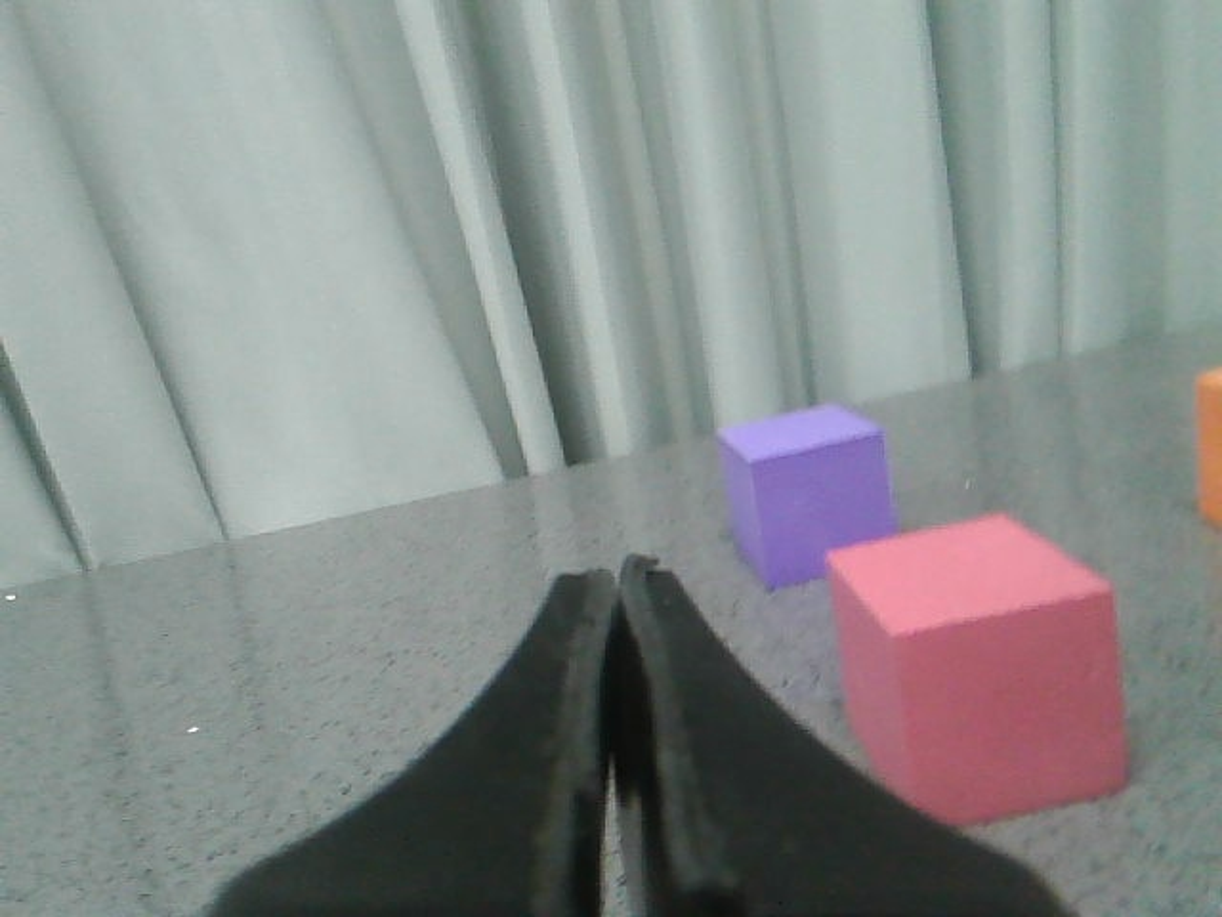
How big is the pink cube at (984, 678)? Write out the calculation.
Physical span: about 8.3 cm
Endpoints: (958, 525), (1007, 815)
Span in the image = sqrt((1007 - 958)^2 + (815 - 525)^2) = 294 px
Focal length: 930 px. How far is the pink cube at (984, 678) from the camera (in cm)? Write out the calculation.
Distance from the camera = focal length * physical span / span in the image = 930 * 8.3 / 294 = 26.3 cm
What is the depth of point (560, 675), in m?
0.086
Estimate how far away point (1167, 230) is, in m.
0.703
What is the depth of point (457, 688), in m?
0.381
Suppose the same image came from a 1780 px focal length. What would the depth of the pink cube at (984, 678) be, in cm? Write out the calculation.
Distance from the camera = focal length * physical span / span in the image = 1780 * 8.3 / 294 = 50.3 cm
